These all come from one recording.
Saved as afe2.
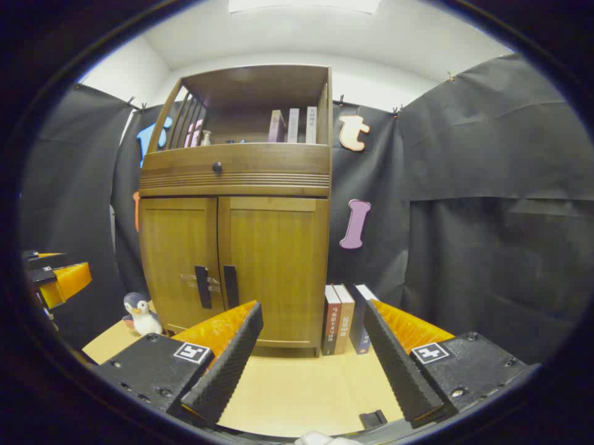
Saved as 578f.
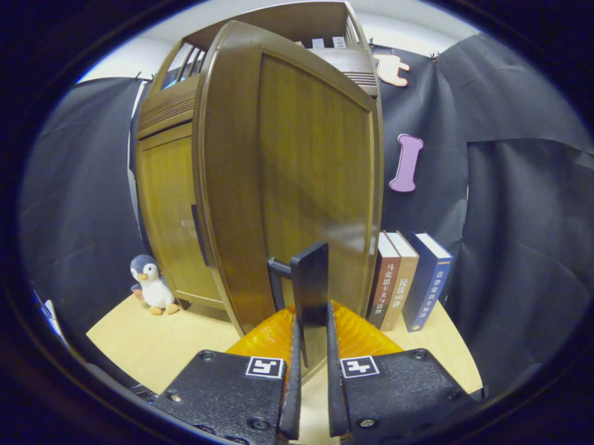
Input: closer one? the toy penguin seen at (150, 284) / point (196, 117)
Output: point (196, 117)
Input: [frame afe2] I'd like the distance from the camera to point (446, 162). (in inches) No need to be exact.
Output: 28 inches
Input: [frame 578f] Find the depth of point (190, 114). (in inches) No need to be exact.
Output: 12 inches
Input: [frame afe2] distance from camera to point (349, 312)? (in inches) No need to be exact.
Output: 21 inches
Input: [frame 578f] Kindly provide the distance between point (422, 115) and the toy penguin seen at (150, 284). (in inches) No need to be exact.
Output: 56 inches
